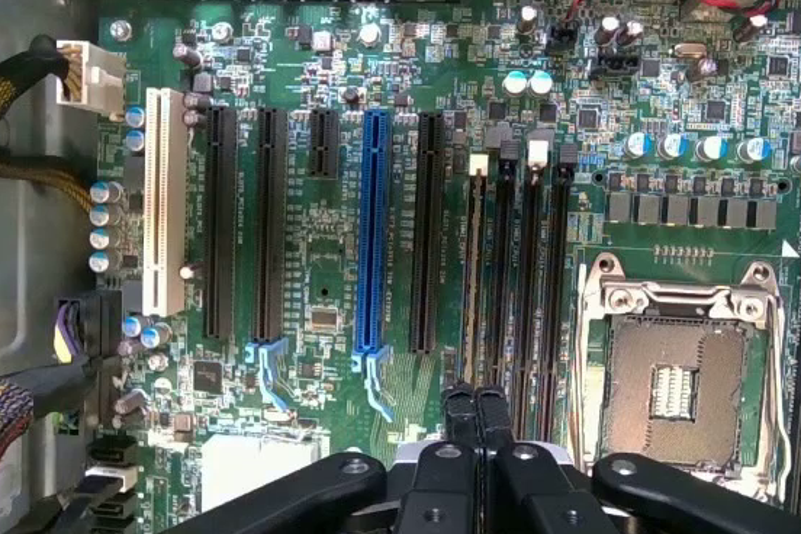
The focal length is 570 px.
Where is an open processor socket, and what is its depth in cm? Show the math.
Pixel: (675, 385)
Opposite edges: (573, 370), (781, 382)
Size in pixels = √((781 - 573)² + (382 - 370)²) = 208 px
Real size ≈ 7.6 cm
Depth = focal length × real size / size in pixels = 570 × 7.6 / 208 = 20.8 cm
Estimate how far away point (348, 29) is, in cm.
21.8
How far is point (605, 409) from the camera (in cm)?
21.6
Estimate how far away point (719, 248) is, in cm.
21.1
